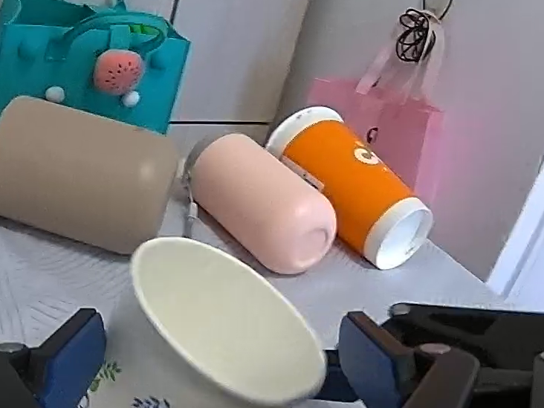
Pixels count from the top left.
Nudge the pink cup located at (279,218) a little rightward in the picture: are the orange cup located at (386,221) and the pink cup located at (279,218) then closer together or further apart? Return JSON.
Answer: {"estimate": "closer together"}
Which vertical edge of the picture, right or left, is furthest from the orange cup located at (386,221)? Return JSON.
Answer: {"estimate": "left"}
